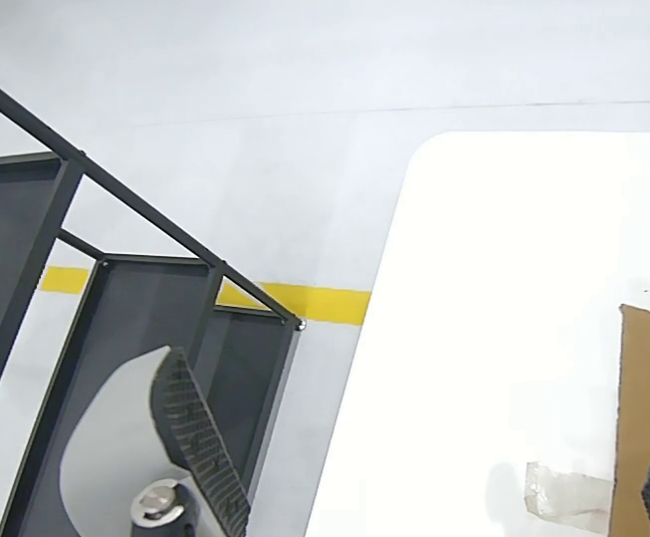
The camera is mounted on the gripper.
the worktop at (431, 258) depth value	542 millimetres
point (93, 312) depth	1184 millimetres
distance from point (93, 312) to the worktop at (431, 258)	919 millimetres
nearer item, point (623, 449) vs point (171, 251)	point (623, 449)
